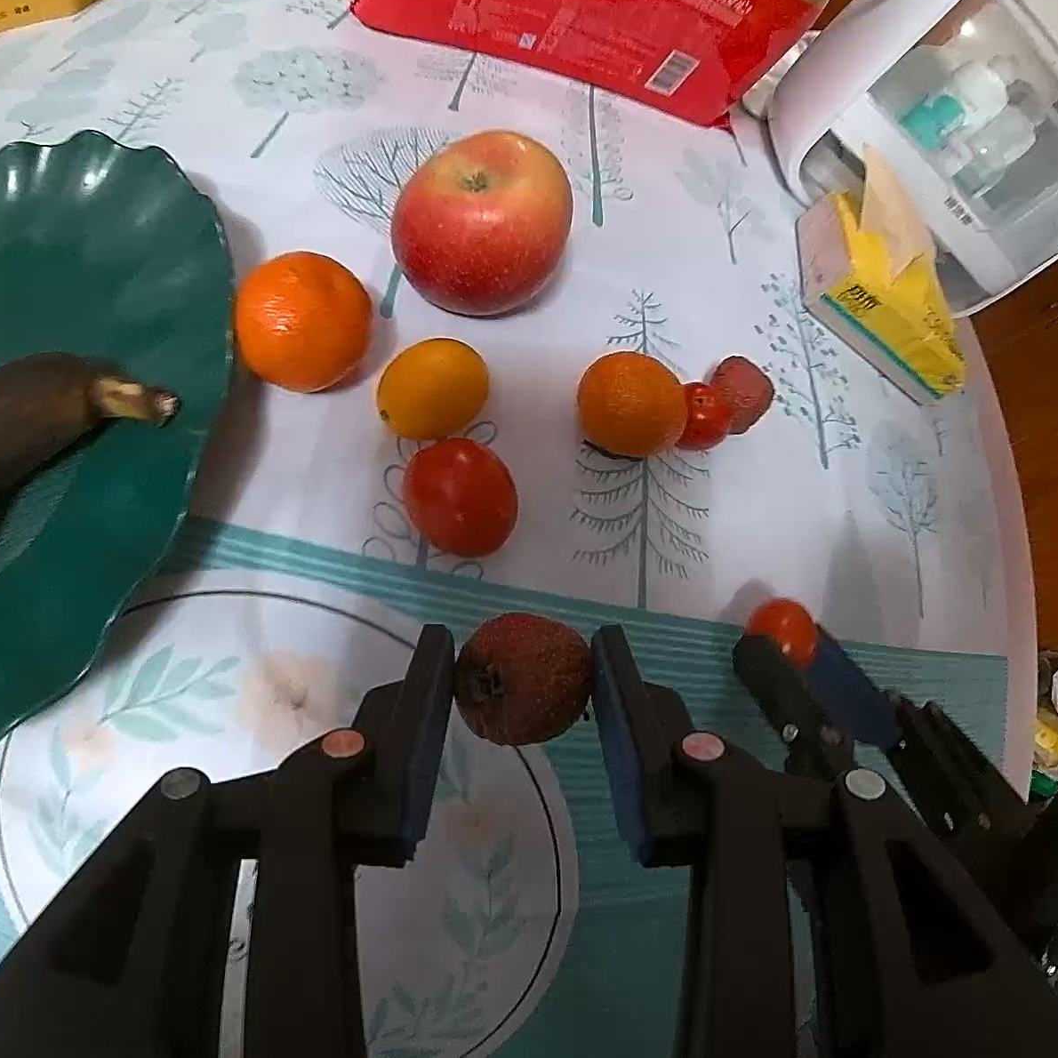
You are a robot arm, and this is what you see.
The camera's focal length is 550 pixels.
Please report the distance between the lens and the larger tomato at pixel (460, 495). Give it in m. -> 0.153m
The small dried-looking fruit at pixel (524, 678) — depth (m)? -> 0.113m
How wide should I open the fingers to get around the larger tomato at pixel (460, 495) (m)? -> 0.037m
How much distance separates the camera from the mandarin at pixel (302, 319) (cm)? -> 14.0cm
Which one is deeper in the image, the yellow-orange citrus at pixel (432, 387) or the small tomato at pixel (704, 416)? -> The small tomato
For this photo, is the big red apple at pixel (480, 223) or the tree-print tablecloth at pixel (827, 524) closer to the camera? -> The big red apple
